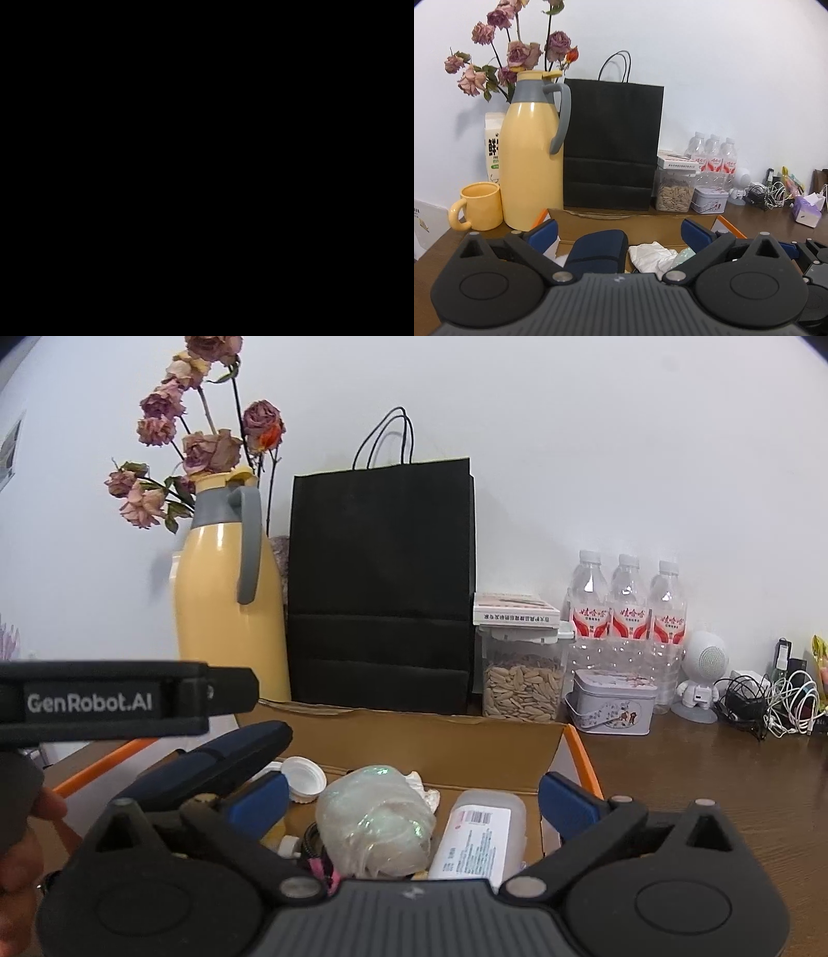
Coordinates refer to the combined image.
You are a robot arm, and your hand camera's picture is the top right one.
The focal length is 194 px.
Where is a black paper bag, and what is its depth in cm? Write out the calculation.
Position in the image: (613, 145)
Edges: (605, 209), (614, 82)
Apparent size = sqrt((614 - 605)^2 + (209 - 82)^2) = 127 px
Actual size: about 32.8 cm
Depth = focal length * actual size / apparent size = 194 * 32.8 / 127 = 50.1 cm
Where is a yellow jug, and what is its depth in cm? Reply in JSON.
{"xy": [530, 165], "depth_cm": 32.0}
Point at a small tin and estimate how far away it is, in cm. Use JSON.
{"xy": [711, 203], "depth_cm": 50.9}
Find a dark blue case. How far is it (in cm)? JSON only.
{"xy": [598, 248], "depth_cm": 20.6}
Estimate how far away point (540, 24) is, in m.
0.456
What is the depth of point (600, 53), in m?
0.510
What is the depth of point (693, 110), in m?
0.580
